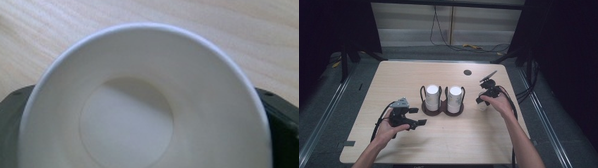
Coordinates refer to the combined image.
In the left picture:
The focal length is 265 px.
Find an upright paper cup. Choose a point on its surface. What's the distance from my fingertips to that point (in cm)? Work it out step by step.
Where the fingertips would meet: at (135, 99), depth ≈ 11.2 cm
Upright paper cup: at (143, 139), depth ≈ 14.3 cm
Ahead = object depth − fingertip depth = 14.3 − 11.2 = 3.1 cm
Right of the fingertips ≈ 0.7 cm
Down from the fingertips ≈ 2.4 cm
Straight-line distance = √(ahead² + right² + down²) = √(3.1² + 0.7² + 2.4²) = 4.0 cm
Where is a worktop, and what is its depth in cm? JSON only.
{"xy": [246, 11], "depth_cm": 15.7}
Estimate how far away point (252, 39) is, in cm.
15.6
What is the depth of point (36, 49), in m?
0.153
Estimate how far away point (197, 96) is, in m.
0.106
